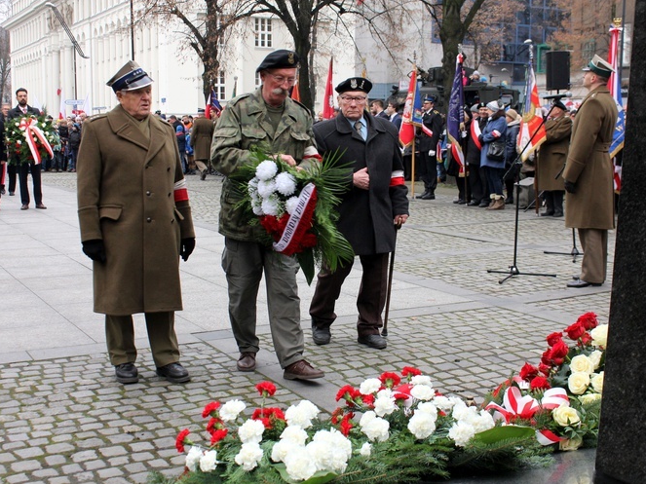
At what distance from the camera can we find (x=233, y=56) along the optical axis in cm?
4090

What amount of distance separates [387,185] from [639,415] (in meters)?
4.22

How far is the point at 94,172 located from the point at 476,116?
1340cm

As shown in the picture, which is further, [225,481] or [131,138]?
[131,138]

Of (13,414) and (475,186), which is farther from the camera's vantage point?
(475,186)

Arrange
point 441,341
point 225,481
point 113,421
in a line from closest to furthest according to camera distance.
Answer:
point 225,481 → point 113,421 → point 441,341

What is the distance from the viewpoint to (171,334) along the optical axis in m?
5.77

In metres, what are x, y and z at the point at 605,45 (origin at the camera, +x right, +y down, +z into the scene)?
(17.80, -12.40, 54.52)

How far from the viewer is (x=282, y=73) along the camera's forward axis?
18.2 feet

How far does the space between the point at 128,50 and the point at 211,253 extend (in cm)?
6996

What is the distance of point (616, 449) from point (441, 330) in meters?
4.44

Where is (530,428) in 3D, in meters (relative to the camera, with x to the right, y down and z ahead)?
(0.84, 0.76, 3.50)

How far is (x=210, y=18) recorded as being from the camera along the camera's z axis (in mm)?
30756

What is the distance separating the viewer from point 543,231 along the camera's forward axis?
1375 centimetres

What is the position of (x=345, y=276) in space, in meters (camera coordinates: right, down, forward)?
(0.17, 0.26, 6.72)

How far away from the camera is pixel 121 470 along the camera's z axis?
13.6 ft

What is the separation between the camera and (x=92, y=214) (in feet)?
17.6

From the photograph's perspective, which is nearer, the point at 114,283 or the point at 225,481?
the point at 225,481

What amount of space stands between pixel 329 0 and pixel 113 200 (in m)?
24.5

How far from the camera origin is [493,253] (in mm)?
11303

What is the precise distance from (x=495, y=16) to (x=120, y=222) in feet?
161

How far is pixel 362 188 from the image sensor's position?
6.42 meters

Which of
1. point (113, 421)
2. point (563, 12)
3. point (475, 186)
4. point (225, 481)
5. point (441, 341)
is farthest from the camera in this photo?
point (563, 12)
